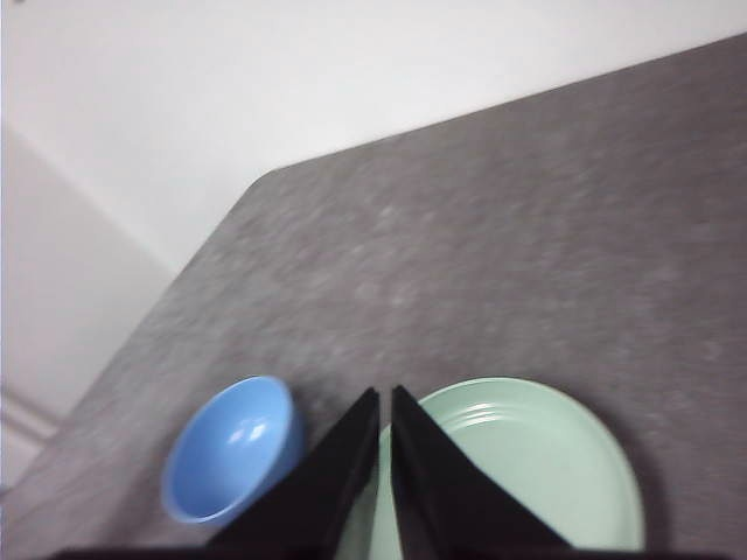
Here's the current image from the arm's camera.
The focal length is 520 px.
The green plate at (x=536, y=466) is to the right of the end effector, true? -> Yes
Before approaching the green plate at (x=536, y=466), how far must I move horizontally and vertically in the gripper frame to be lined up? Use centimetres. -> Right 10.3 centimetres, down 17.4 centimetres
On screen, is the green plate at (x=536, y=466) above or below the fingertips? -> Below
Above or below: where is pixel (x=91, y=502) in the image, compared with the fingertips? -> Below
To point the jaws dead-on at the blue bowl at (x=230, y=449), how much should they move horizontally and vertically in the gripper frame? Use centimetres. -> Left 15.0 centimetres, down 27.4 centimetres
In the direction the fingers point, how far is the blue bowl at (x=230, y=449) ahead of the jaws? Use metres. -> 0.320 metres
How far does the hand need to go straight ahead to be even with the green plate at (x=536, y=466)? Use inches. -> 7.1 inches
